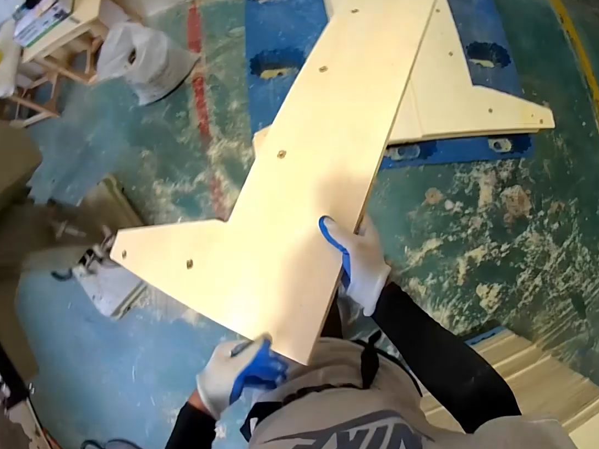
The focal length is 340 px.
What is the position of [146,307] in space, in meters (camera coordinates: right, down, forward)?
(-0.703, 0.362, 1.388)

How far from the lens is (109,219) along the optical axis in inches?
49.42

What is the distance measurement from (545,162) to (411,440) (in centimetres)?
156.8

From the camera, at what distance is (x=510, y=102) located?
3.204 ft

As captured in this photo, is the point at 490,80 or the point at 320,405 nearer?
the point at 320,405

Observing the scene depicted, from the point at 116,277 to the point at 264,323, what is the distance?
107.8 cm

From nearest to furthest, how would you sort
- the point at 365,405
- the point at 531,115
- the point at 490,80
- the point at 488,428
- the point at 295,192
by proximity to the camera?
the point at 488,428 → the point at 365,405 → the point at 295,192 → the point at 531,115 → the point at 490,80

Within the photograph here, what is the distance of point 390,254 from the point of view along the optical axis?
1355 millimetres

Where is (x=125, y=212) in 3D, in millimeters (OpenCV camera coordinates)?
(-766, -61, 1338)

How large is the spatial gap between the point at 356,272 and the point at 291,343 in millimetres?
136

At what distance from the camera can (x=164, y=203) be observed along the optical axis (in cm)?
139.5

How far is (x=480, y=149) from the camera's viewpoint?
116.7cm

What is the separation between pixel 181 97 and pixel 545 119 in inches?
58.80

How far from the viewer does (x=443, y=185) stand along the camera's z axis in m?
1.331

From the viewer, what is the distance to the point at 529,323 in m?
1.280

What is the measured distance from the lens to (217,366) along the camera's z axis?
44.2 cm

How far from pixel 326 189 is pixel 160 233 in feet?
1.142

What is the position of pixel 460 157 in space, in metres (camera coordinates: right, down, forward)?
(0.622, -0.272, 1.197)

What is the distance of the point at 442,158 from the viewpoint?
3.889 feet

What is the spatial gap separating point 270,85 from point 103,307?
1.231m

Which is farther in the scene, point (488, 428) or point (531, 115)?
point (531, 115)

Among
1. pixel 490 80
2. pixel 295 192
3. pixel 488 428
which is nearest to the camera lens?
pixel 488 428

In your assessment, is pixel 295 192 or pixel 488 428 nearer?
pixel 488 428
